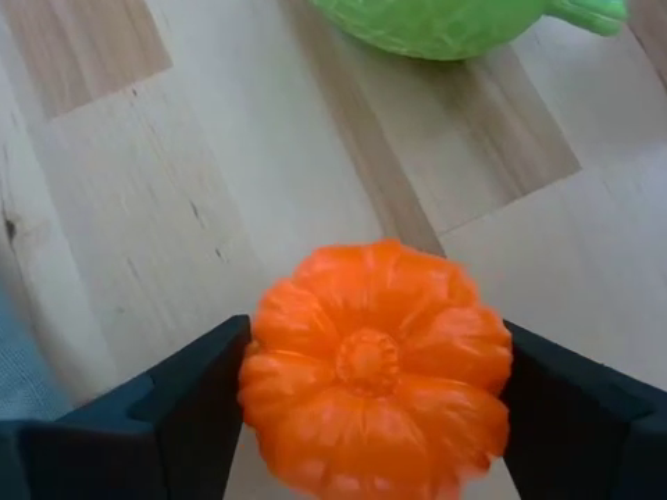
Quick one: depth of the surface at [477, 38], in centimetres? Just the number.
10.0
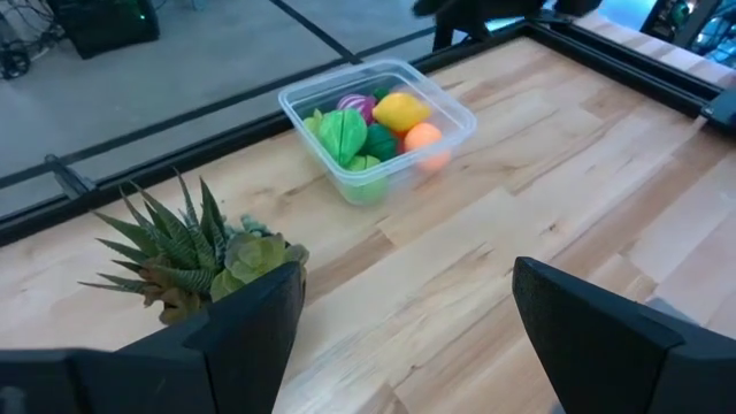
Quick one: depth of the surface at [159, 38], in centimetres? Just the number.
238.7
